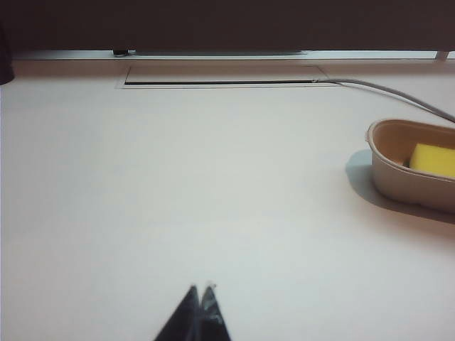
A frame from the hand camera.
Need the left-right offset of the sponge wrt the fingertips.
right 20.9 cm
If the gripper moves 40 cm in the direction it points, is it still short of the sponge, or not?
no
